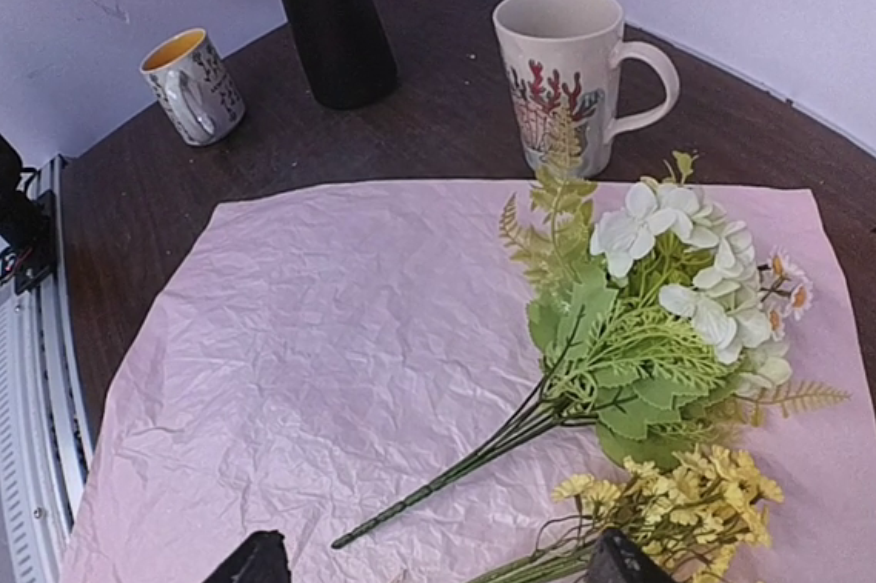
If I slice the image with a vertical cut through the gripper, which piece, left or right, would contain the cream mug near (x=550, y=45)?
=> right
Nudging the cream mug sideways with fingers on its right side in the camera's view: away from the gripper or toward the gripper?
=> toward the gripper
